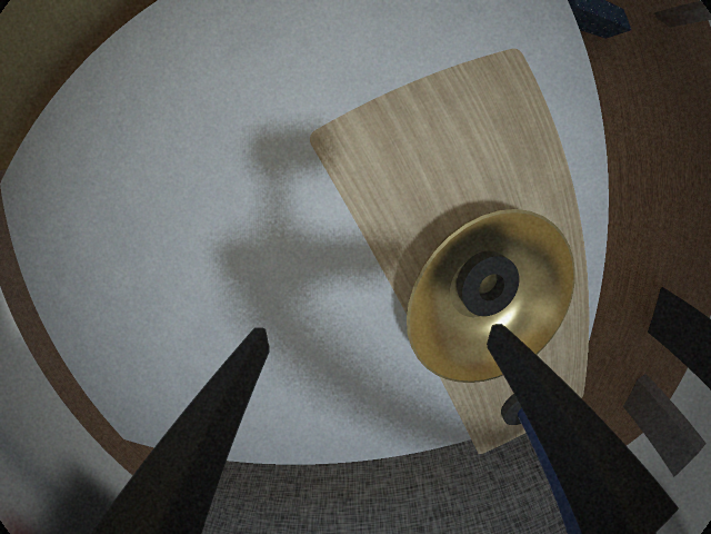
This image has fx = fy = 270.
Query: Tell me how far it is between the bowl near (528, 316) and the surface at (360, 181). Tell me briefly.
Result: Somewhere around 25.5 cm.
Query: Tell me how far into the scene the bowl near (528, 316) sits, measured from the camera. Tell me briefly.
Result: About 28.5 cm from the camera.
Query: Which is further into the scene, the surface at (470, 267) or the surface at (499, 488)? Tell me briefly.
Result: It's the surface at (499, 488).
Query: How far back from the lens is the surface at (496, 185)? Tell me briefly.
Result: Close to 25.1 cm.
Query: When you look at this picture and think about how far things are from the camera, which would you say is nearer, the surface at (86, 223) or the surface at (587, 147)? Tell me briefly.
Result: The surface at (587, 147) is nearer.
